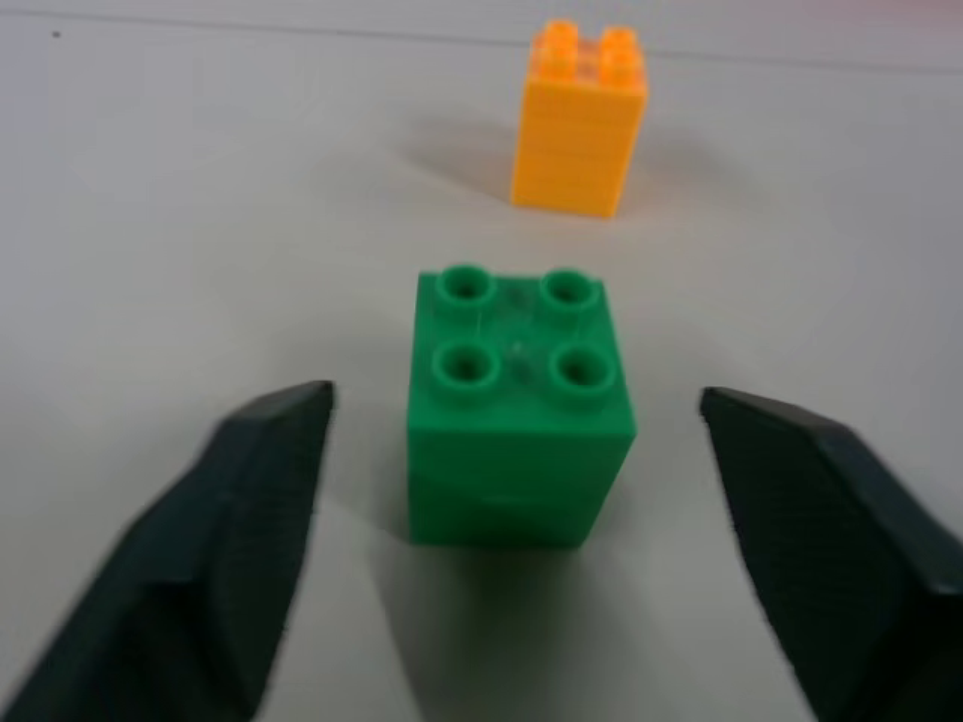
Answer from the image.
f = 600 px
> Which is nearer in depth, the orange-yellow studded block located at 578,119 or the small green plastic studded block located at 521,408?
The small green plastic studded block is closest.
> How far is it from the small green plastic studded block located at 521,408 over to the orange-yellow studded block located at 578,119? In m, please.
I'd say 0.110 m.
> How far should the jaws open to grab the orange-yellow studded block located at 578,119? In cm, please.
Approximately 3.3 cm.
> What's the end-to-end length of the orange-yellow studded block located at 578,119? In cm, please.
Somewhere around 5.0 cm.
